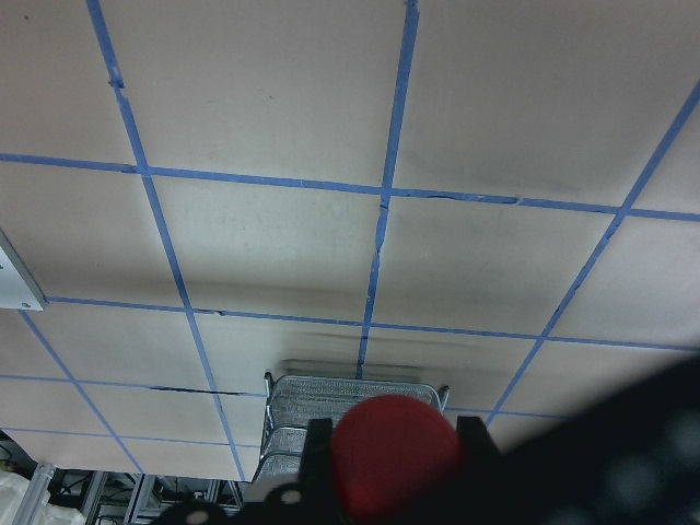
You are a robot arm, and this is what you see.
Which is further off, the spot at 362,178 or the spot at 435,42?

The spot at 362,178.

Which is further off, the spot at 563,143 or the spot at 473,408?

The spot at 473,408.

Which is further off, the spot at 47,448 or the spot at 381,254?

The spot at 47,448.

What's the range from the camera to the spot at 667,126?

43.4 cm.

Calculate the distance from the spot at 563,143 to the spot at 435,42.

15.3 cm.

